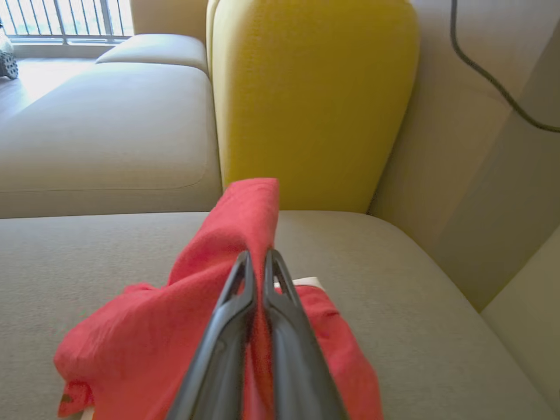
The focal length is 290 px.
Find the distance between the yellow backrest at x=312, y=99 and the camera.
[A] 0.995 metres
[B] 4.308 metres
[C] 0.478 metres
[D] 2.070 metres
[C]
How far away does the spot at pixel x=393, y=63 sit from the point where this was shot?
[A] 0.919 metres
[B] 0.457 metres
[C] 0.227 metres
[B]
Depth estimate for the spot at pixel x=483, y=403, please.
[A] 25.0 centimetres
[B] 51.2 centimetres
[A]
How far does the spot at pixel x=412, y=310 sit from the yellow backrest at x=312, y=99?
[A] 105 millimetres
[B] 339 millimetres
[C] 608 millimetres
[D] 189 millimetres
[B]
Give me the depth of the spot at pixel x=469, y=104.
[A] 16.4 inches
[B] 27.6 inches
[A]
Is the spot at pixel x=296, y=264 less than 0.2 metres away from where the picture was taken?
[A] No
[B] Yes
[A]
